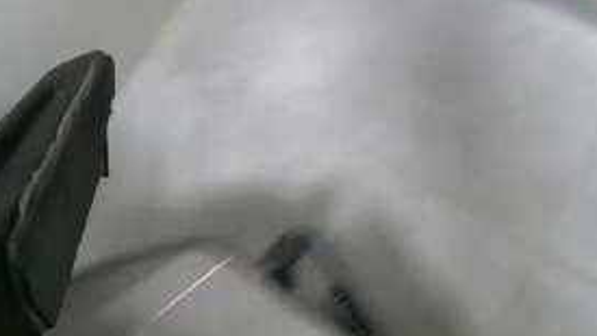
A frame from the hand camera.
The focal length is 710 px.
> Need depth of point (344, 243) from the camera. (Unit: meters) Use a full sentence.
Point (344, 243) sits 0.777 meters from the camera.
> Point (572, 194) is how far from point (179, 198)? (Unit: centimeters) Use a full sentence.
Point (179, 198) and point (572, 194) are 44.0 centimeters apart.
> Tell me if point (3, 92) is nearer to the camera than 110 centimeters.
yes
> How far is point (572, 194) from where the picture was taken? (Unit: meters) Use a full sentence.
The range from the camera to point (572, 194) is 0.720 meters.
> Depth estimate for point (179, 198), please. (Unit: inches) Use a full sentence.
Point (179, 198) sits 33.7 inches from the camera.
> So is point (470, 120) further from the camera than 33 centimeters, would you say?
yes
